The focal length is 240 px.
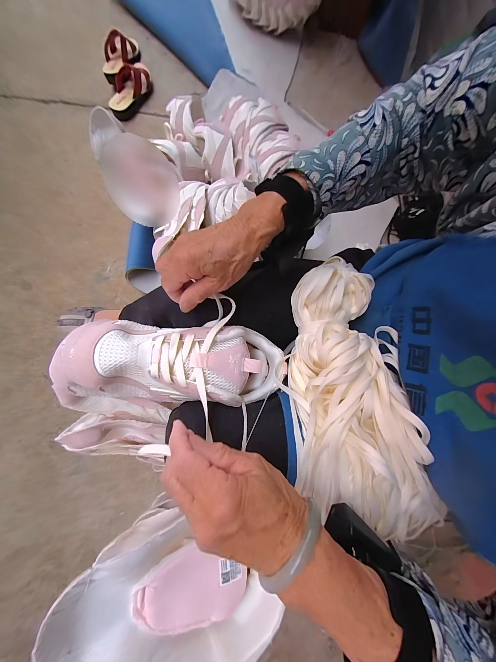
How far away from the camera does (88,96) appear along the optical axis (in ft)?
2.958

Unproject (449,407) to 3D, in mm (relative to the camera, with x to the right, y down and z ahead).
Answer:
(195, 74, 233)

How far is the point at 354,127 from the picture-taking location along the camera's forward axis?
0.754ft

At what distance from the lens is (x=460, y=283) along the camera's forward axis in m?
0.216

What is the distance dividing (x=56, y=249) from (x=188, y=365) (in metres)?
0.778

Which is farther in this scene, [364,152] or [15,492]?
[15,492]

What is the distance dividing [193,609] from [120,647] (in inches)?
2.66

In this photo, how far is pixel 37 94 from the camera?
0.922 metres

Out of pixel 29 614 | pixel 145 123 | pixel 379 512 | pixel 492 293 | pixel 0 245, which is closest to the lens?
pixel 492 293

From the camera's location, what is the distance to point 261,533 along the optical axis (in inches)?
6.29

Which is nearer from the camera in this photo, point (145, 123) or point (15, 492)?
point (15, 492)

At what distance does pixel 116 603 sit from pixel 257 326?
335mm

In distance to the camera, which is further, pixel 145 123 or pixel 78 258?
pixel 145 123

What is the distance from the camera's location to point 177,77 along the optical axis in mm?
967

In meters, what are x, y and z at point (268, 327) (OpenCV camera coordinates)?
(0.032, -0.006, 0.381)

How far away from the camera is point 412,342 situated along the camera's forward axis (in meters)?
0.260

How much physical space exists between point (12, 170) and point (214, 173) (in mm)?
748

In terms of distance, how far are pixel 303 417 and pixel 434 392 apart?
5.29 inches

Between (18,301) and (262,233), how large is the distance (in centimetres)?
81.7

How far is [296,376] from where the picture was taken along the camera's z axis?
302mm

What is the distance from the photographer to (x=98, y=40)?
1.039m

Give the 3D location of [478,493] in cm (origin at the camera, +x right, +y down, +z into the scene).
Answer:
(18.5, 13.1, 19.4)

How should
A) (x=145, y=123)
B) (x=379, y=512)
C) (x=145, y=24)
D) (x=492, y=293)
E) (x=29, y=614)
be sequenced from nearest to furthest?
(x=492, y=293) < (x=379, y=512) < (x=29, y=614) < (x=145, y=123) < (x=145, y=24)
